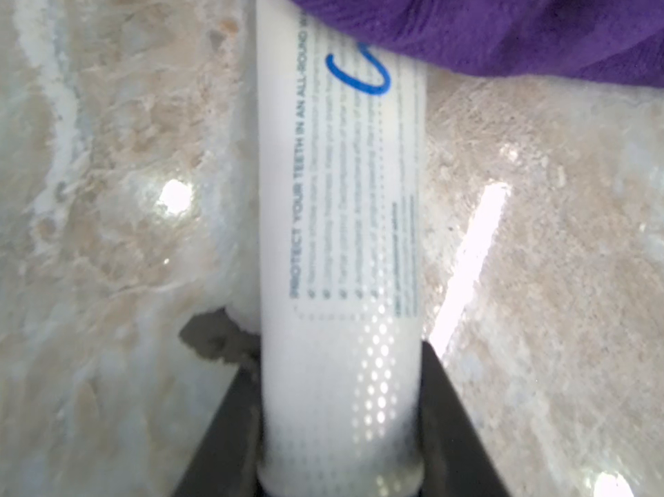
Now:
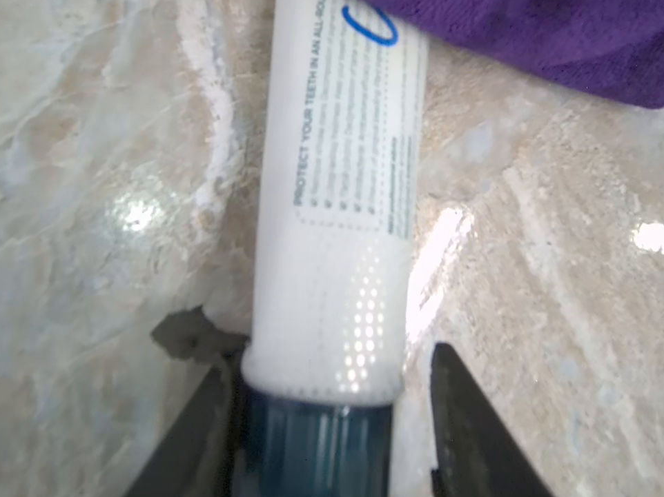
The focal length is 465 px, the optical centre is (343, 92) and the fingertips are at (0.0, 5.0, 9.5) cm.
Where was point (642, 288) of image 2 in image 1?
[565, 272]
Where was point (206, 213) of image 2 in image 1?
[46, 222]
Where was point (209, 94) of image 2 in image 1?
[50, 93]
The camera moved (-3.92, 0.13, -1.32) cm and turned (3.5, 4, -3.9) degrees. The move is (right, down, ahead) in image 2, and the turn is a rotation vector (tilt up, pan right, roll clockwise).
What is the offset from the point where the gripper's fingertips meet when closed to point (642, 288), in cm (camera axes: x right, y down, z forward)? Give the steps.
In image 1: (565, 272)
Lens distortion: small
Without the rotation = (565, 272) rotated by (-3.5, -4, 3.9) degrees = (518, 313)
Shift in x = 518 − 642 = -124 px
Pixels from centre = 518 − 343 = 175 px
Depth = (focal length × move right − pixels from centre × move ahead) / shift = (465 × (-3.92) − 175 × (-1.32)) / (-124) = (-1822.8 − (-231)) / (-124) = -1591.8 / (-124) = 12.8 cm
Right of the camera ≈ 8.3 cm
Down from the camera ≈ 5.1 cm
From the fingertips = (right, down, depth) − fingertips = (8.3, 5.1, 12.8) − (0.0, 5.0, 9.5) = (8.3, 0.1, 3.3) cm
Between the fingers? no
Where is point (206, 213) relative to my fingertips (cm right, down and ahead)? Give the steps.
In image 1: (46, 222)
Lens distortion: small
Without the rotation = (46, 222) rotated by (-3.5, -4, 3.9) degrees = (-18, 237)
Shift in x = -18 − 206 = -224 px
Pixels from centre = -18 − 343 = -361 px
Depth = (focal length × move right − pixels from centre × move ahead) / shift = (465 × (-3.92) − (-361) × (-1.32)) / (-224) = (-1822.8 − 476.52) / (-224) = -2299.32 / (-224) = 10.3 cm
Right of the camera ≈ -3.0 cm
Down from the camera ≈ 2.5 cm
From the fingertips = (right, down, depth) − fingertips = (-3.0, 2.5, 10.3) − (0.0, 5.0, 9.5) = (-3.0, -2.5, 0.8) cm
Between the fingers? no
